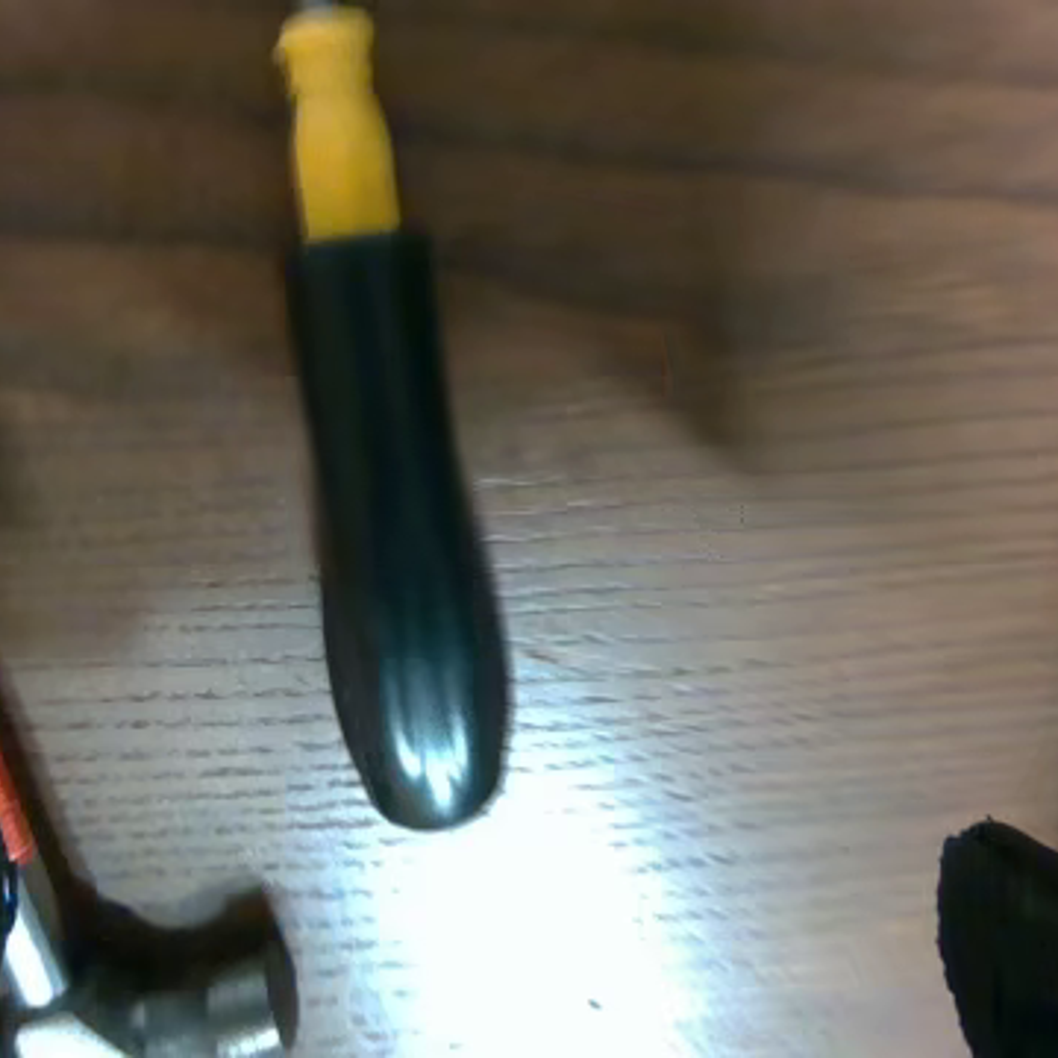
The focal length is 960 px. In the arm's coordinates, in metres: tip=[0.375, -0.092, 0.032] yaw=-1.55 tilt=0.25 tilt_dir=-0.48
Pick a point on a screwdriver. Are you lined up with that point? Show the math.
Screwdriver: pixel (409, 606)
Spot straight below the gripper: (448, 750)
Gap right in the image: about -0.005 m
Gap up in the image: about 0.019 m
Image right, in the arm's axes = (cos(yaw), sin(yaw)) = (cos(-1.55), sin(-1.55)) = (0.021, -1.000)
Image up, in the arm's axes = (-sin(yaw), cos(yaw)) = (1.000, 0.021)
Move = gap right * image right + gap up * image up = -0.005 * (0.021, -1.000) + 0.019 * (1.000, 0.021) = (0.019, 0.005) m
Goal = tip + move = (0.375, -0.092) + (0.019, 0.005) = (0.394, -0.087) m
Length of the move = sqrt(0.019^2 + 0.005^2) = 0.01965 m
Lined up (within 0.02 m)? 0.01965 < 0.02, so yes
